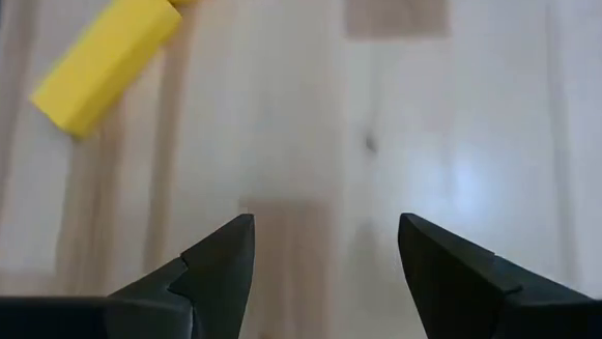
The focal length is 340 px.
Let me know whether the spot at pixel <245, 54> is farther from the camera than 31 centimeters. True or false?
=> false
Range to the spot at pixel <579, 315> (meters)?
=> The depth is 0.047 meters.
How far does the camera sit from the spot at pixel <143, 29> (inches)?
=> The camera is 5.9 inches from the spot at pixel <143, 29>.
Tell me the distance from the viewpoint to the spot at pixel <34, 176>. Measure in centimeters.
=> I'd say 15.9 centimeters.
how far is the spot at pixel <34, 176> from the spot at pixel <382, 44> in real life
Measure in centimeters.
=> Around 17.6 centimeters.
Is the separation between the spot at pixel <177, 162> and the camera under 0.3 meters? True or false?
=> true
